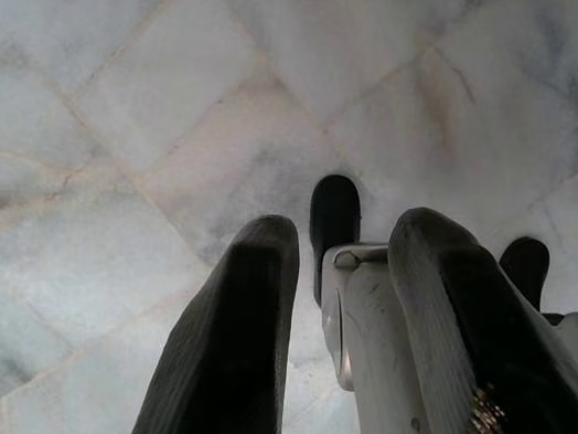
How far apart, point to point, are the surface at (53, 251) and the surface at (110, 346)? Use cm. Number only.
16.6

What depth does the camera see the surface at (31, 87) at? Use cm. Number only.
65.9

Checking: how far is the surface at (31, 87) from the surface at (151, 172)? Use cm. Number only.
20.8

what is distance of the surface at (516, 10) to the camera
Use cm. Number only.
64.1

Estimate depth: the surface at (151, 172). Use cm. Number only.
67.0

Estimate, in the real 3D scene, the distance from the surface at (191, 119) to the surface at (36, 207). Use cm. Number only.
26.1

